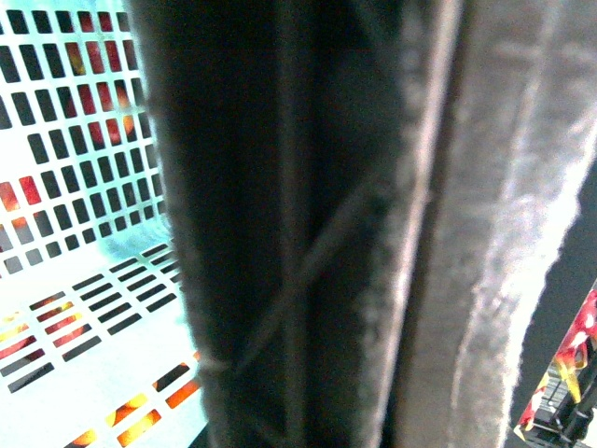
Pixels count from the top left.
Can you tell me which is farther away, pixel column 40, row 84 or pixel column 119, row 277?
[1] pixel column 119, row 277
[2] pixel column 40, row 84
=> 1
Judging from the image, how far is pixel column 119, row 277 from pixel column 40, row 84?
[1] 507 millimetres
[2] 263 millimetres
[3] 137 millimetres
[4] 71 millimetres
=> 3
